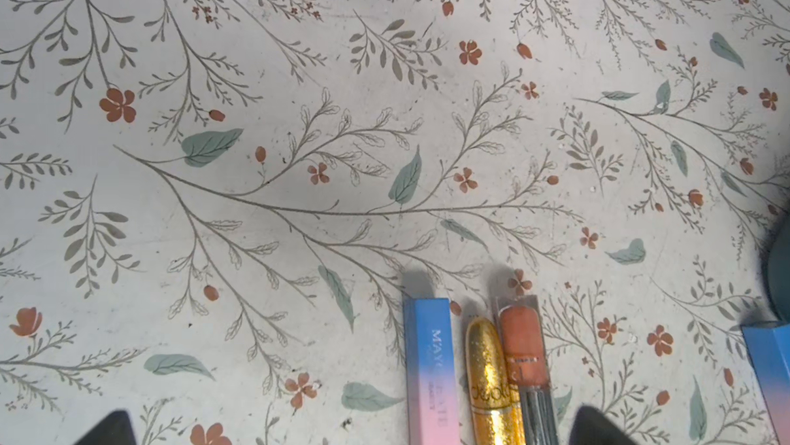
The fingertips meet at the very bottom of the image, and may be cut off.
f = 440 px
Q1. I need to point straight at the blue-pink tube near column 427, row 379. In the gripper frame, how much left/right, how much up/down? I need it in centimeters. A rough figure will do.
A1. right 4, then down 9

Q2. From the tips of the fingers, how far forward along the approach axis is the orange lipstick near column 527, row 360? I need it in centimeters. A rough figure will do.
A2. 10

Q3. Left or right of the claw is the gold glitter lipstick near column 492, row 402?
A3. right

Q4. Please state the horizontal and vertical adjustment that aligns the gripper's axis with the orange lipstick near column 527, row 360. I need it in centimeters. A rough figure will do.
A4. right 9, then down 9

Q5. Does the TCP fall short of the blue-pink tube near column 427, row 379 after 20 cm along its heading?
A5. no

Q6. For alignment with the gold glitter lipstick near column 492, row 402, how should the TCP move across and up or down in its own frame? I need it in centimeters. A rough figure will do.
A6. right 7, then down 10

